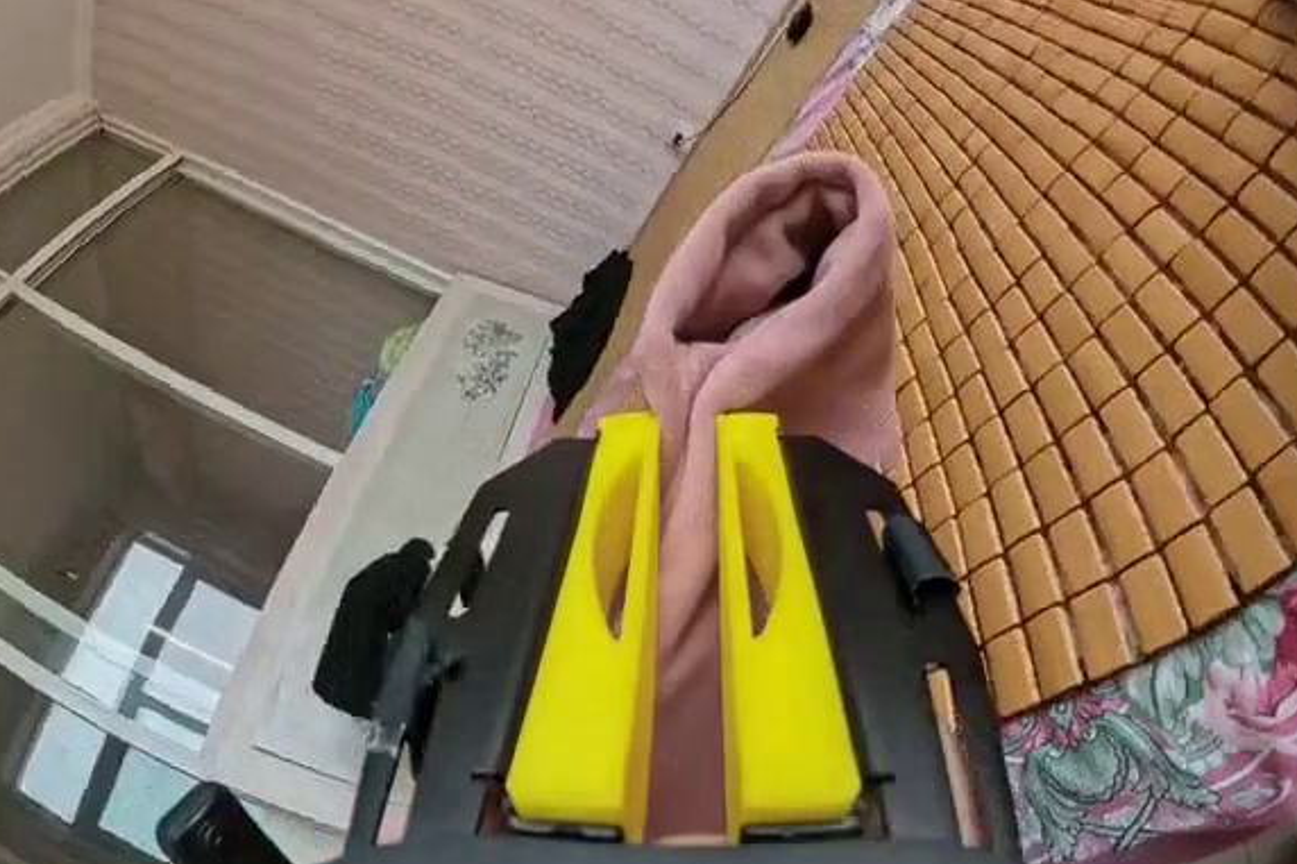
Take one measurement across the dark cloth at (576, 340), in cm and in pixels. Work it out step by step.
Actual span: about 52.9 cm
Edges: (549, 395), (621, 251)
Span in the image = sqrt((621 - 549)^2 + (395 - 251)^2) = 161 px
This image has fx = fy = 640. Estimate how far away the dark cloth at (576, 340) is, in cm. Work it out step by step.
Distance from the camera = focal length * actual span / span in the image = 640 * 52.9 / 161 = 210.3 cm
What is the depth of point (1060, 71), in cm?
41.4
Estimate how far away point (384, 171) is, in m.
2.102
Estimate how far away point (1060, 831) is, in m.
0.224
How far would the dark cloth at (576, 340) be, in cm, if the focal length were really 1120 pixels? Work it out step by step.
Distance from the camera = focal length * actual span / span in the image = 1120 * 52.9 / 161 = 368.0 cm
